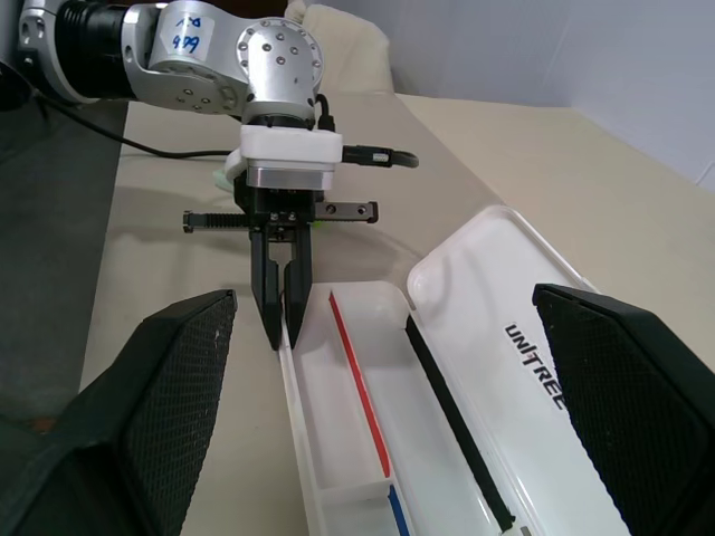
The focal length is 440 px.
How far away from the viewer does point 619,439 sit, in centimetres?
7.1 cm

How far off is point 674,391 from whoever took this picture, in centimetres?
6.0 cm

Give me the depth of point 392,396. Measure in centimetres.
26.3 cm

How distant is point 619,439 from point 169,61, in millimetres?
273 mm

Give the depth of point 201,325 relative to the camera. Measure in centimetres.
8.1 cm

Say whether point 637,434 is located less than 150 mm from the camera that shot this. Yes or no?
yes

